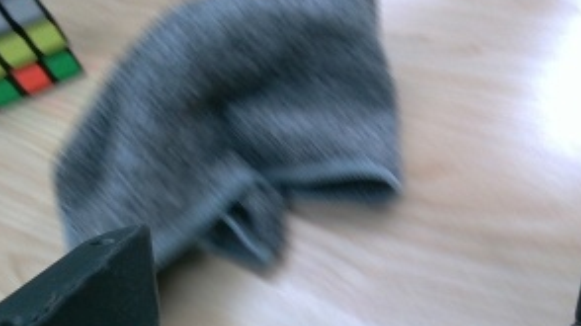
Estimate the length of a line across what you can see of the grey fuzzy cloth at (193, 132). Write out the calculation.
True span ≈ 14.3 cm
Opposite edges: (62, 154), (393, 99)
Span in the image = √((393 - 62)² + (154 - 99)²) = 336 px
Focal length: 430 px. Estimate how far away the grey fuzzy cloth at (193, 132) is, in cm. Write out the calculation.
Depth = focal length × true span / span in the image = 430 × 14.3 / 336 = 18.3 cm
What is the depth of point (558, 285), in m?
0.16
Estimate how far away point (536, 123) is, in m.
0.21
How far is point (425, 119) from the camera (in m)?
0.22
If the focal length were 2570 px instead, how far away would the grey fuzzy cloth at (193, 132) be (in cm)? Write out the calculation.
Depth = focal length × true span / span in the image = 2570 × 14.3 / 336 = 109.4 cm
